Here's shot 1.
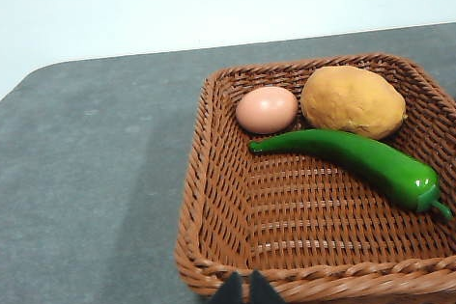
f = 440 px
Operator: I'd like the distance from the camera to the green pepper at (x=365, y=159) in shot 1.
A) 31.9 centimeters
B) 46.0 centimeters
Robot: A
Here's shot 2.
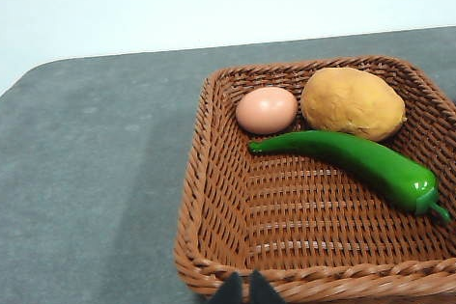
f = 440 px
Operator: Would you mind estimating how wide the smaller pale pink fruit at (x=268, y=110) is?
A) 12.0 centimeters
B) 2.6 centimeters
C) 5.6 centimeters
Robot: C
